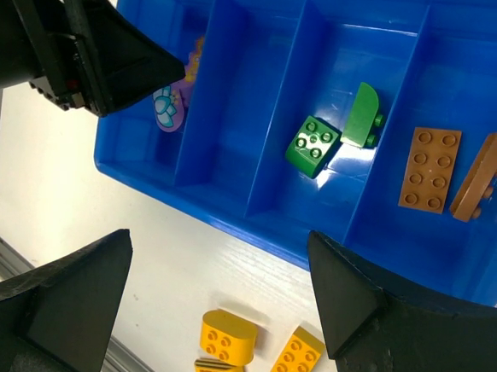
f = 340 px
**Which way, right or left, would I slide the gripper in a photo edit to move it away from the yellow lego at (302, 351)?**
left

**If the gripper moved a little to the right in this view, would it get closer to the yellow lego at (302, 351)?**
yes

